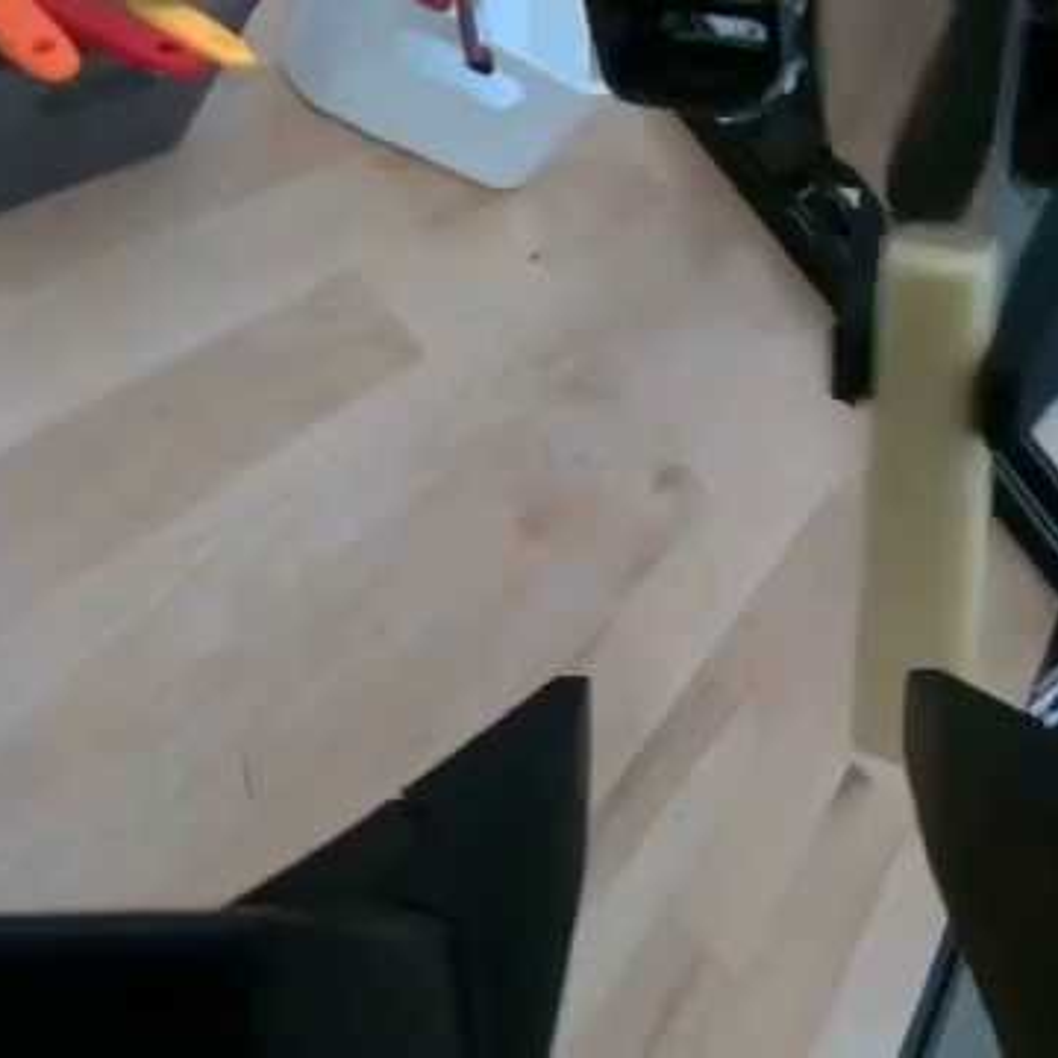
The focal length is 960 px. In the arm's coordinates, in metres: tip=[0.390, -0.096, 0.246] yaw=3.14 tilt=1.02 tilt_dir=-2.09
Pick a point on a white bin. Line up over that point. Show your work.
White bin: pixel (380, 72)
Going straight down, the gripper lands at: (167, 910)
Gap right in the image ≈ -0.001 m
Gap up in the image ≈ 0.338 m
Image right, in the arm's axes = (cos(yaw), sin(yaw)) = (cos(3.14), sin(3.14)) = (-1.000, 0.002)
Image up, in the arm's axes = (-sin(yaw), cos(yaw)) = (-0.002, -1.000)
Move = gap right * image right + gap up * image up = -0.001 * (-1.000, 0.002) + 0.338 * (-0.002, -1.000) = (0.000, -0.338) m
Target = tip + move = (0.390, -0.096) + (0.000, -0.338) = (0.390, -0.434) m
Length of the move = sqrt(0.000^2 + (-0.338)^2) = 0.338 m
Lined up already (within 0.02 m)? 0.338 >= 0.02, so no
